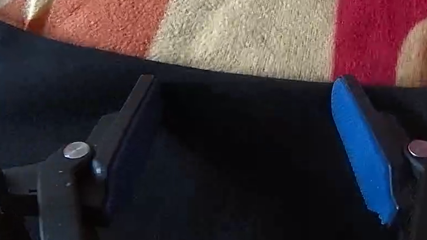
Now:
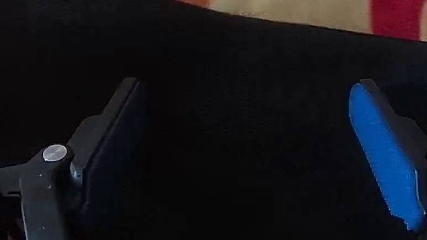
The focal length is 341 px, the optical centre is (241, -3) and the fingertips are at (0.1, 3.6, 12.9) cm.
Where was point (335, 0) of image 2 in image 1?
[291, 42]
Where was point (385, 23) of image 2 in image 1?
[353, 68]
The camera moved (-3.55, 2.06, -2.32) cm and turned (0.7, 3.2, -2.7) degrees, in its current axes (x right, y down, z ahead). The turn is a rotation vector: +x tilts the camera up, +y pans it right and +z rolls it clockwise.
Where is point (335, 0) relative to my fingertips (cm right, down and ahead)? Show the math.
Same point in image 1: (291, 42)
Lens distortion: small
With the camera's turn undone = (291, 42) rotated by (-0.7, -3.2, 2.7) degrees = (270, 48)
Disparity in x = 270 − 335 = -65 px
Pixels from centre = 270 − 241 = 29 px
Depth = (focal length × move right − pixels from centre × move ahead) ÷ disparity = (341 × (-3.55) − 29 × (-2.32)) ÷ (-65) = (-1210.55 − (-67.28)) ÷ (-65) = -1143.27 ÷ (-65) = 17.6 cm
Right of the camera ≈ 5.0 cm
Down from the camera ≈ 0.2 cm
From the fingertips = (right, down, depth) − fingertips = (5.0, 0.2, 17.6) − (0.1, 3.6, 12.9) = (4.9, -3.4, 4.7) cm
Is that point where the fingertips would close? no
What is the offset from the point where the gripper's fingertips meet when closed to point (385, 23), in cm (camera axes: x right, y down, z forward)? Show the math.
Same point in image 1: (353, 68)
Lens distortion: too large to triangulate
Depth by eye ≈ 16.2 cm
Right of the camera ≈ 7.3 cm
Down from the camera ≈ 1.3 cm
From the fingertips = (right, down, depth) − fingertips = (7.3, 1.3, 16.2) − (0.1, 3.6, 12.9) = (7.2, -2.3, 3.3) cm
Is that point where the fingertips would close? no
